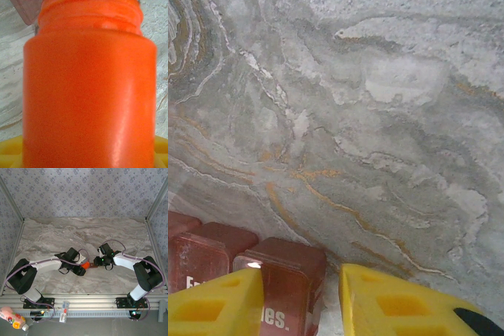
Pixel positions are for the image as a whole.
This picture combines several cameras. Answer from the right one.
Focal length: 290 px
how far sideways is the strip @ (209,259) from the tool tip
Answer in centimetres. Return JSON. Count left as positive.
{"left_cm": 3.3}

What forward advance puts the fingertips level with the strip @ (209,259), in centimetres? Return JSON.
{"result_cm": 1.1}

